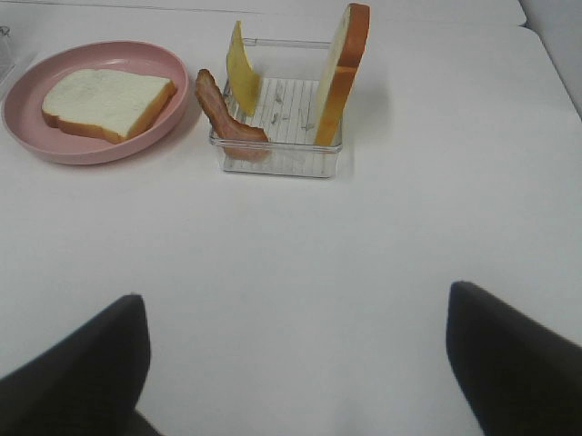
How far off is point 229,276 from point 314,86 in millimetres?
291

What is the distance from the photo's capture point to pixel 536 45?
64.0cm

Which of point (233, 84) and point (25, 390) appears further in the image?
point (233, 84)

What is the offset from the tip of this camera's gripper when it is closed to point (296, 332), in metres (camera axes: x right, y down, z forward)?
(0.005, 0.076, 0.250)

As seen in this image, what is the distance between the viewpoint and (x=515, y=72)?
60.0 cm

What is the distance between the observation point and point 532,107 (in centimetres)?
55.5

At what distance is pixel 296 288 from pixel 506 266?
0.190 m

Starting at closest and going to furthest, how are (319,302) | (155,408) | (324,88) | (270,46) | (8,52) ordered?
(155,408)
(319,302)
(324,88)
(270,46)
(8,52)

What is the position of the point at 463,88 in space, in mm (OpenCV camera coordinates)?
(218, -143, 579)

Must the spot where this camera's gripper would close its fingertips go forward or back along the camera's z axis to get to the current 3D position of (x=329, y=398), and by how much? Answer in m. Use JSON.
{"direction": "forward", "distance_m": 0.218}

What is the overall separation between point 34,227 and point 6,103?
16.9cm

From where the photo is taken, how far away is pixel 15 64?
613 mm

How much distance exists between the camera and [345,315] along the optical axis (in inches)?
14.96

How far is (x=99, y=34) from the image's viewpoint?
655mm

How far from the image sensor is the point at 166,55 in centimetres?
57.4

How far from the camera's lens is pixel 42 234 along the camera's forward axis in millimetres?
434

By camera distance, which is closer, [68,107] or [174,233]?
[174,233]

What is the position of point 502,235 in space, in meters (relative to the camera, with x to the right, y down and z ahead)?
(0.200, 0.032, 0.433)

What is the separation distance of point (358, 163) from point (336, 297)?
165mm

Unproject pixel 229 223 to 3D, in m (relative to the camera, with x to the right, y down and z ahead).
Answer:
(-0.060, 0.022, 0.442)

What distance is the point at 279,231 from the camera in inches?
17.17

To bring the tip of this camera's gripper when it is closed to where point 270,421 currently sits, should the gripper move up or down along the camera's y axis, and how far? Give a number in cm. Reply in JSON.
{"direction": "down", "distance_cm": 12.6}

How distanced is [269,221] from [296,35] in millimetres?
335

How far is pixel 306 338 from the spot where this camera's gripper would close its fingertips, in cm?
26.0

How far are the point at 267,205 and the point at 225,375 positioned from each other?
0.170 metres

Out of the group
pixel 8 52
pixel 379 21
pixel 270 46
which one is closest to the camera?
pixel 270 46
